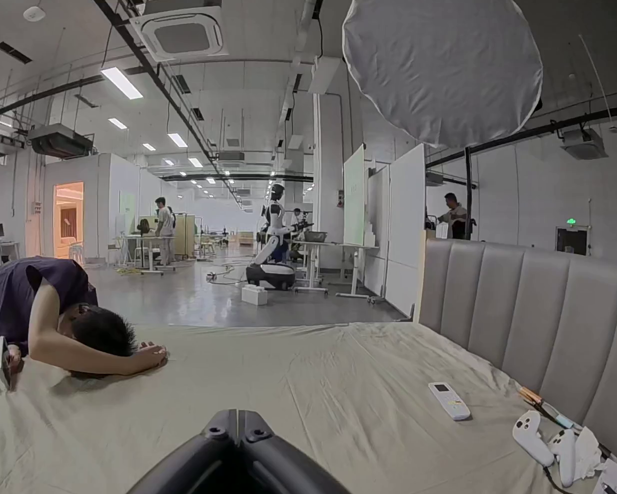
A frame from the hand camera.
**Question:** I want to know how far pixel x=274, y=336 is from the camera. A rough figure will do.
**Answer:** 0.89 metres

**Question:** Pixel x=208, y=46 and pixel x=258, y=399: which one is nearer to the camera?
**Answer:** pixel x=258, y=399

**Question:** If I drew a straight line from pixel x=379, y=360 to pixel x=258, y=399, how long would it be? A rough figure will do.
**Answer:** 0.39 metres

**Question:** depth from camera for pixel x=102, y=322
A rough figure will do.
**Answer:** 0.54 metres

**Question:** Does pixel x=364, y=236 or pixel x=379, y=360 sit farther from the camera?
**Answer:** pixel x=364, y=236

